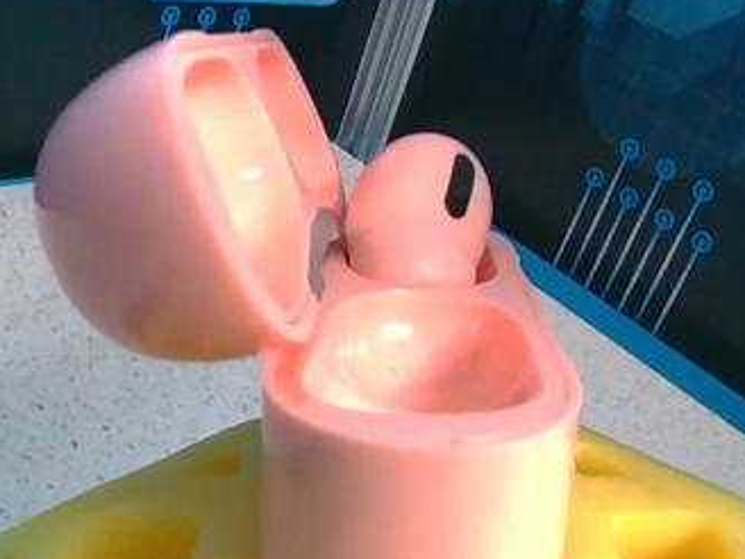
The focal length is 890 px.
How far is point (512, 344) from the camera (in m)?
0.065
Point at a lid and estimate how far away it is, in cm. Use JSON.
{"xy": [176, 244], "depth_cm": 5.6}
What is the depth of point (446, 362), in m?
0.067
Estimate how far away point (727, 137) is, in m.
0.713
